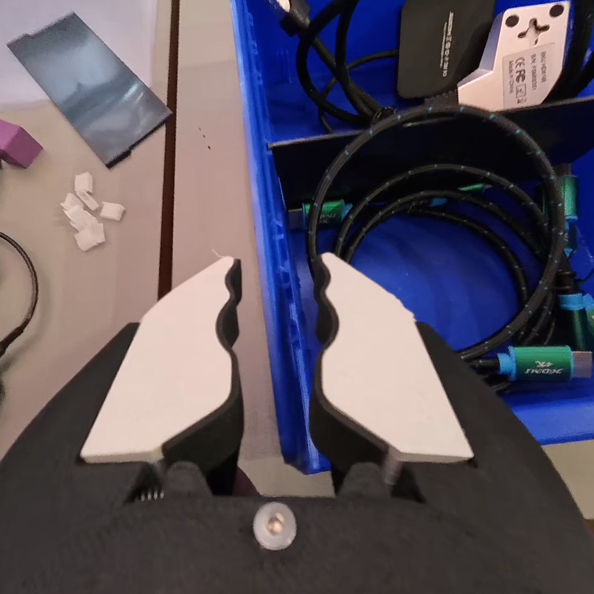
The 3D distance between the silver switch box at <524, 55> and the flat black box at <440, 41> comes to 0.055m.
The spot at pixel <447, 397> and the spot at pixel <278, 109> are 0.263m apart.
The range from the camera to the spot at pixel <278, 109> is 0.269m.
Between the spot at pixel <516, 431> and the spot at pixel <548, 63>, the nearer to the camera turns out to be the spot at pixel <516, 431>.
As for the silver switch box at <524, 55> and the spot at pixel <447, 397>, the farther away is the silver switch box at <524, 55>.
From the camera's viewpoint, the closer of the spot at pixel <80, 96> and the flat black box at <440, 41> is the flat black box at <440, 41>.
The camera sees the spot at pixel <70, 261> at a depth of 0.249m.
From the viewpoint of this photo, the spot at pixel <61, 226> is 0.258m away.
